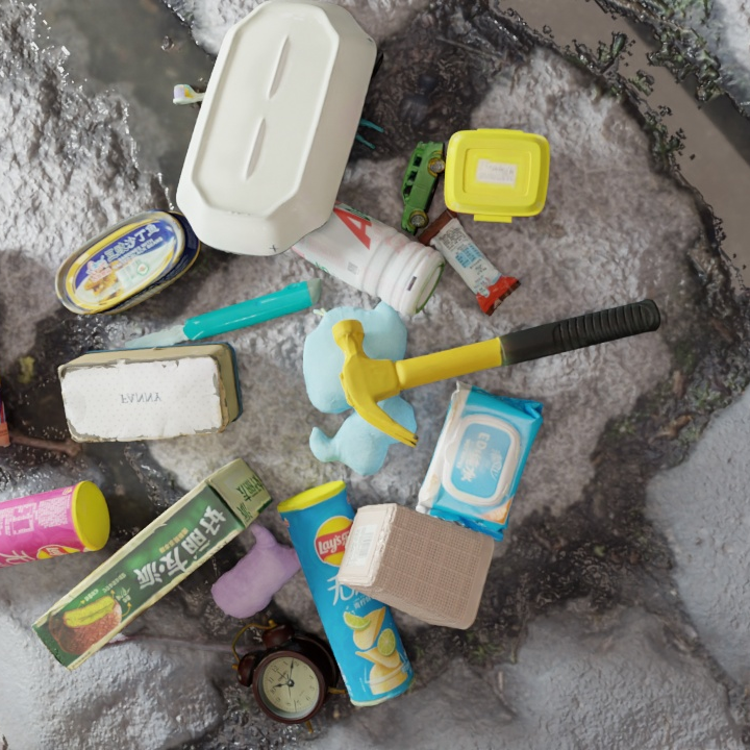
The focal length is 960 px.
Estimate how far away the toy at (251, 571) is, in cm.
97.1
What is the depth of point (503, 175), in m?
0.840
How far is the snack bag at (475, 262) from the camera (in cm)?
91.7
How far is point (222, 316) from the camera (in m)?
0.961
